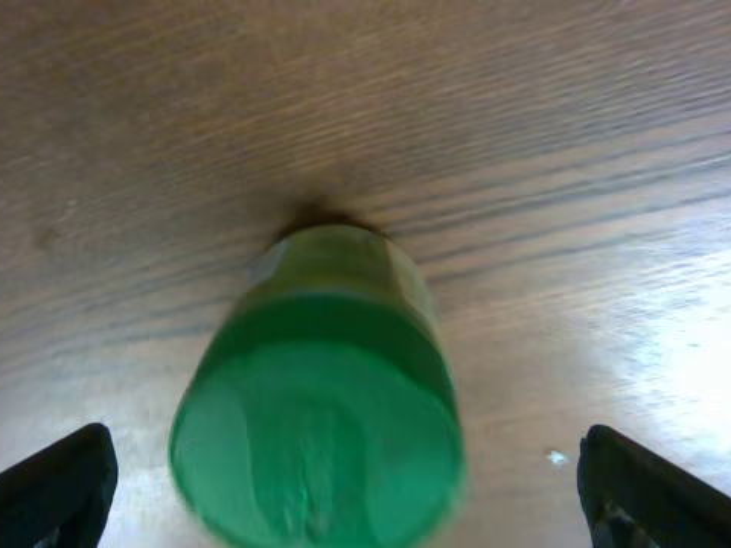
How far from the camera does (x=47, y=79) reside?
0.506ft

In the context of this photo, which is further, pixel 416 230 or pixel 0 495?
pixel 416 230

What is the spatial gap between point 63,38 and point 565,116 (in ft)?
0.526

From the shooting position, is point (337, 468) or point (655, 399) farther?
point (655, 399)

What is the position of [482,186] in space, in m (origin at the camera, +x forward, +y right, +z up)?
(0.167, 0.038, 0.029)

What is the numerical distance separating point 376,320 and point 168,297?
0.358ft

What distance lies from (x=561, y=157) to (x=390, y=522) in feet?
0.399

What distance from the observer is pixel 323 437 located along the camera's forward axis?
3.97 inches

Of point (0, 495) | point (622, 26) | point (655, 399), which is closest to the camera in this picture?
point (0, 495)

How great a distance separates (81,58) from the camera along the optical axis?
0.152 m

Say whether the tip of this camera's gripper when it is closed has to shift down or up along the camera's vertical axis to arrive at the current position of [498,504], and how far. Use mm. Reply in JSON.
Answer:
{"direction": "down", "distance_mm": 67}

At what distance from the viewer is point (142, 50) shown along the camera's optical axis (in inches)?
5.94

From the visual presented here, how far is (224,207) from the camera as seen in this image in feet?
0.557

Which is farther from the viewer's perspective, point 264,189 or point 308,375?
point 264,189

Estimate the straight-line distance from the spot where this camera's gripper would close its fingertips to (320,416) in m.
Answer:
0.008

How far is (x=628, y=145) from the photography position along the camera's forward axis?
0.529ft

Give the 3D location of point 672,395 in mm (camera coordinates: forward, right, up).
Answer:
(196, 118, -47)

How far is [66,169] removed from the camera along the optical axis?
0.165m

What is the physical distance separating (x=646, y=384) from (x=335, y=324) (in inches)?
5.94

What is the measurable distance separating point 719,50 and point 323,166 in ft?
0.406

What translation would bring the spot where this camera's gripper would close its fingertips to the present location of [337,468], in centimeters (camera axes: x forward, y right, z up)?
(0.9, -0.1, -0.6)

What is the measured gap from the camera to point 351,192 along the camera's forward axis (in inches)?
6.59

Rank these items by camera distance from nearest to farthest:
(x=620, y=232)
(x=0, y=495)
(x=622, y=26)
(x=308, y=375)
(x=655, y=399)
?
(x=0, y=495) < (x=308, y=375) < (x=622, y=26) < (x=620, y=232) < (x=655, y=399)

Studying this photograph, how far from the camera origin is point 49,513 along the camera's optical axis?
7.2cm

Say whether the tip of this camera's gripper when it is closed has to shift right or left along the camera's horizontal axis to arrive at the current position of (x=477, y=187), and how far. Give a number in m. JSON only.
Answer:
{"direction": "right", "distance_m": 0.042}

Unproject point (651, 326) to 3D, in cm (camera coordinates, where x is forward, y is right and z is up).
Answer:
(18.5, 10.4, -1.9)
